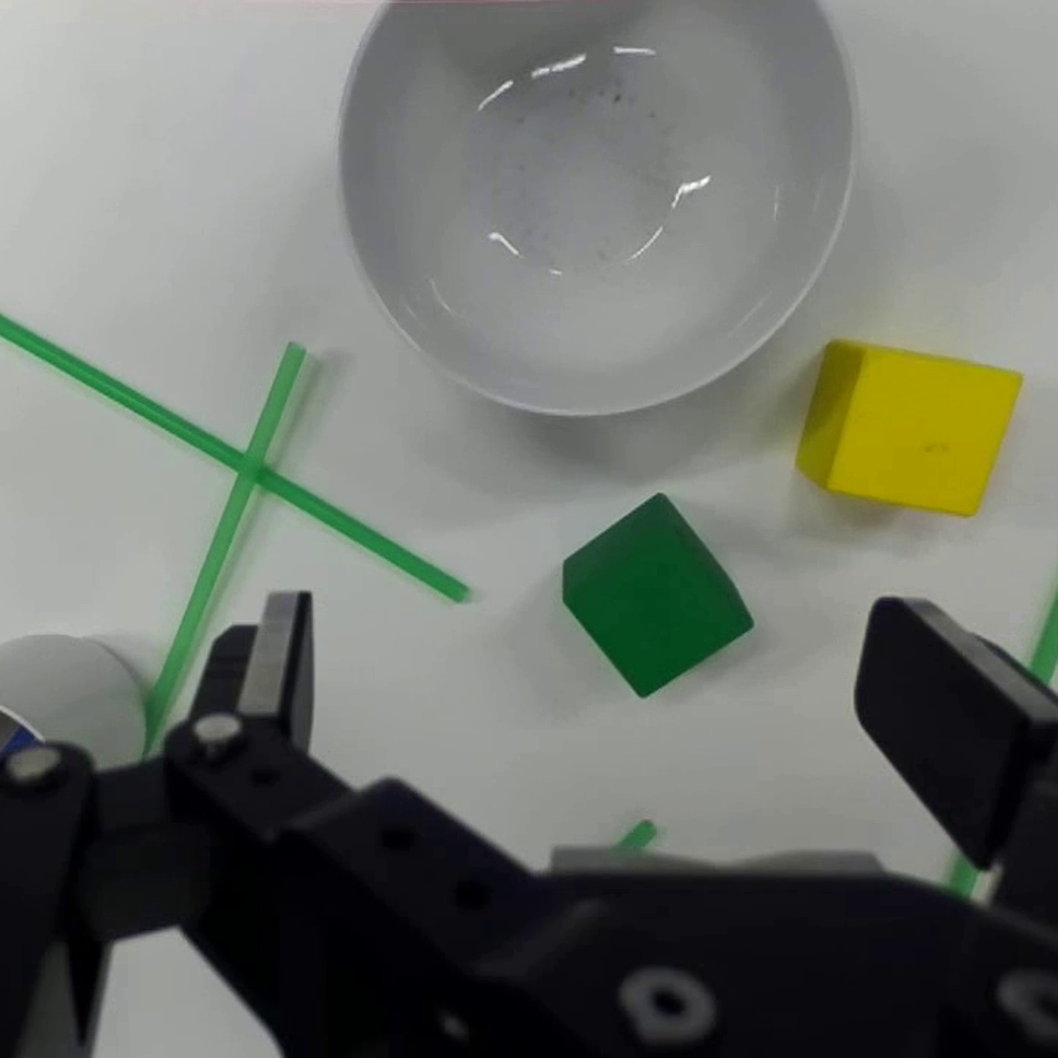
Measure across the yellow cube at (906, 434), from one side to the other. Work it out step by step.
Real span ≈ 5.0 cm
Edge pixels: (892, 504), (923, 354)
Apparent span = sqrt((923 - 892)^2 + (504 - 354)^2) = 153 px
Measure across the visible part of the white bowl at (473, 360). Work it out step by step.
Real span ≈ 15.2 cm
Edge pixels: (344, 209), (847, 209)
Apparent span = 847 - 344 = 503 px
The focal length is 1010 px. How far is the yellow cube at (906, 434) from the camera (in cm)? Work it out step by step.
Depth = focal length * real span / apparent span = 1010 * 5.0 / 153 = 33.0 cm
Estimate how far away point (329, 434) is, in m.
0.42
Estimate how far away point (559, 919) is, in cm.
7.9
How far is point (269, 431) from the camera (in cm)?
41.8
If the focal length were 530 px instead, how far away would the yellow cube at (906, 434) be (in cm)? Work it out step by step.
Depth = focal length * real span / apparent span = 530 * 5.0 / 153 = 17.3 cm
